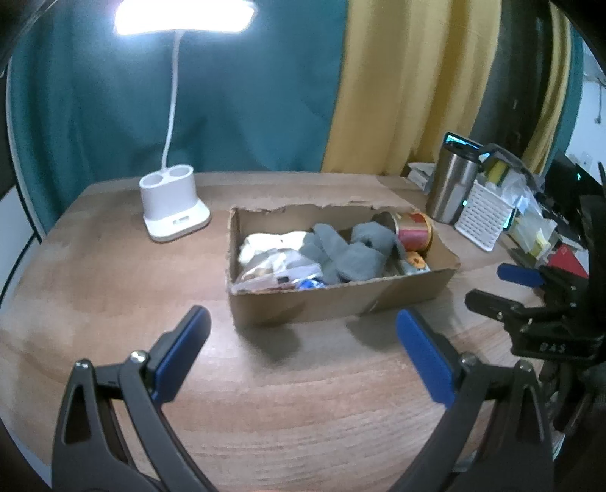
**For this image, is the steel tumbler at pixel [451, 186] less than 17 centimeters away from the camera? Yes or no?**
No.

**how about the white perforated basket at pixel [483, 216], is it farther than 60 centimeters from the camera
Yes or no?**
No.

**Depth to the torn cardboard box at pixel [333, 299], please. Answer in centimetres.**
The z-distance from the camera to the torn cardboard box at pixel [333, 299] is 20.4 centimeters.

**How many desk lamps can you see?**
One lamp.

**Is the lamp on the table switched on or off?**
The lamp is switched on.

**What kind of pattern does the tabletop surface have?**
The tabletop has a wood grain pattern.

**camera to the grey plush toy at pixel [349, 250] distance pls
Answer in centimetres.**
The camera is separated from the grey plush toy at pixel [349, 250] by 23.7 centimeters.

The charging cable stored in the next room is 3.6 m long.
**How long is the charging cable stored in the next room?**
3.6 m

